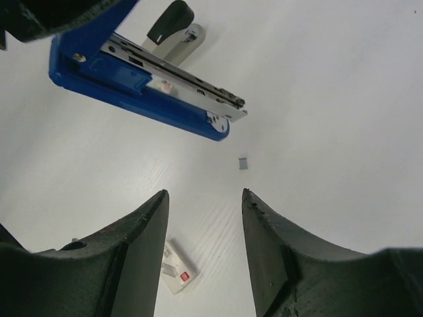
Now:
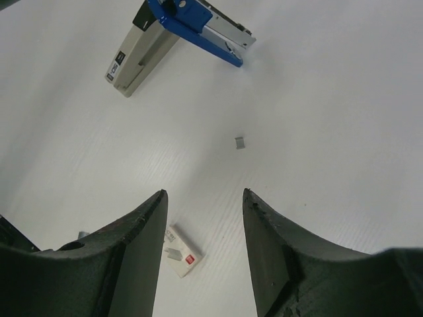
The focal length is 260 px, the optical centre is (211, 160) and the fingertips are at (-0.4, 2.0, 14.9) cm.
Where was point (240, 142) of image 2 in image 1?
[243, 163]
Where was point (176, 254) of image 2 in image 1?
[171, 270]
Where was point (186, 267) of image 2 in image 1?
[180, 284]
